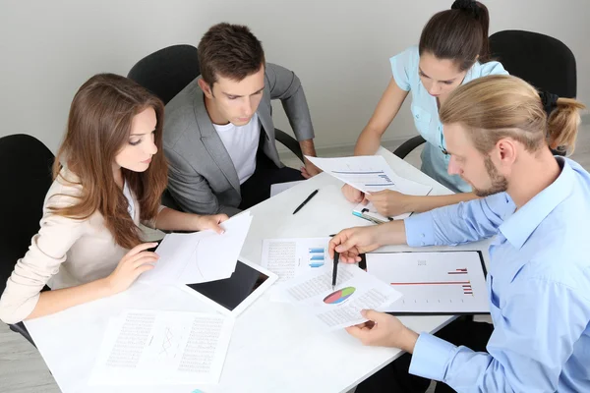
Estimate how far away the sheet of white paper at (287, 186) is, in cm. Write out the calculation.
Edge pixels: (270, 196), (303, 180)
Real size ≈ 14.1 cm
Apparent size = √((303 − 270)² + (196 − 180)²) = 37 px
Focal length ≈ 520 px
Depth = focal length × real size / apparent size = 520 × 14.1 / 37 = 198.2 cm
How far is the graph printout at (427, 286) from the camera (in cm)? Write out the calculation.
Edge pixels: (368, 272), (485, 270)
Real size ≈ 31.4 cm
Apparent size = √((485 − 368)² + (272 − 270)²) = 117 px
Depth = focal length × real size / apparent size = 520 × 31.4 / 117 = 139.6 cm
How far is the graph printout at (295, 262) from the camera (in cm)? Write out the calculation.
Edge pixels: (260, 262), (329, 260)
Real size ≈ 20.0 cm
Apparent size = √((329 − 260)² + (262 − 260)²) = 69 px
Depth = focal length × real size / apparent size = 520 × 20.0 / 69 = 150.7 cm
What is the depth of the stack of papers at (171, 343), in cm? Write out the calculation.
Edge pixels: (100, 347), (228, 347)
Real size ≈ 30.6 cm
Apparent size = 228 − 100 = 128 px
Depth = focal length × real size / apparent size = 520 × 30.6 / 128 = 124.3 cm
